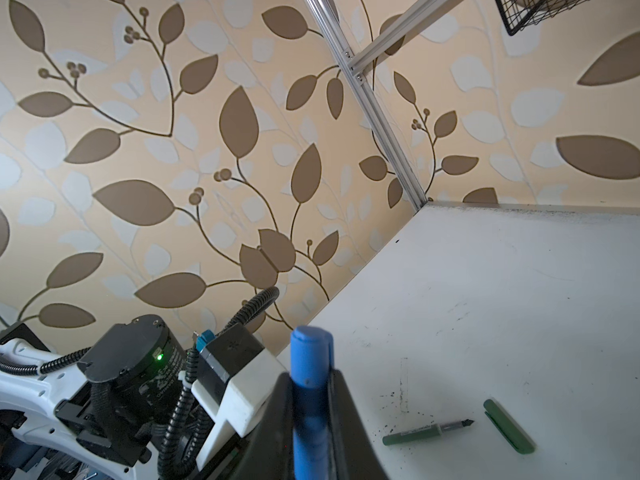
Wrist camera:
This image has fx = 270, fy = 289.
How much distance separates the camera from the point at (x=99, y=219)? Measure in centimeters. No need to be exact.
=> 56 cm.
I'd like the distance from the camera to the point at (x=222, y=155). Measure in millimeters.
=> 641 mm.
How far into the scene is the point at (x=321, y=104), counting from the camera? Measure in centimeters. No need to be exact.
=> 72 cm.
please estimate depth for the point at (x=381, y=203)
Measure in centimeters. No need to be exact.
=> 84 cm.
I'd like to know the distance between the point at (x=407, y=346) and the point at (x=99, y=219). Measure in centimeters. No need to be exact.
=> 68 cm.
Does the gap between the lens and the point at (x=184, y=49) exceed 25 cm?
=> Yes.
